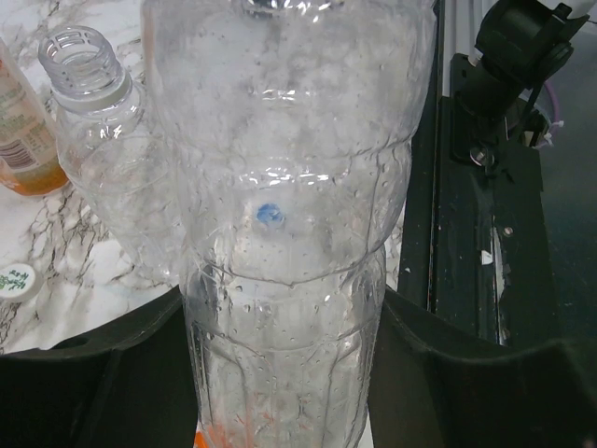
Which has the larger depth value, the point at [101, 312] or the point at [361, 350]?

The point at [101, 312].

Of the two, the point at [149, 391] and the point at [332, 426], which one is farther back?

The point at [332, 426].

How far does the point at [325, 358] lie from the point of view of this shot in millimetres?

88 mm.

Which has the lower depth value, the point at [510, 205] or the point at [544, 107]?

The point at [510, 205].

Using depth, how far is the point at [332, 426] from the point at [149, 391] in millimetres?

51 mm.

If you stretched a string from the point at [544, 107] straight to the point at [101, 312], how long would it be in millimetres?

589 mm.

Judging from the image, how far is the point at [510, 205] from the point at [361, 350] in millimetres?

387 mm.

